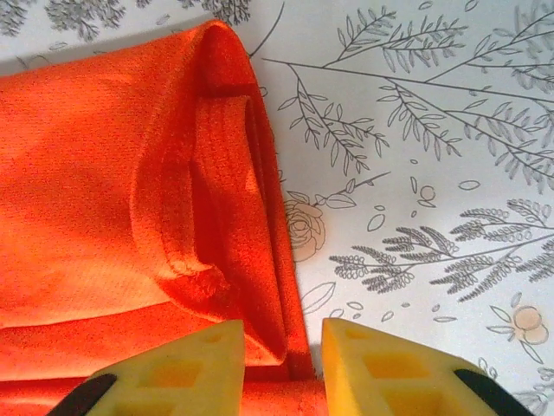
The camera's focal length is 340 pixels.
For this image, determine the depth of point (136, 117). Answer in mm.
124 mm.
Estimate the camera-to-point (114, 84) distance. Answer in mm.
125 mm.
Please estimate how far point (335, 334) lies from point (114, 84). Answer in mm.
115 mm.
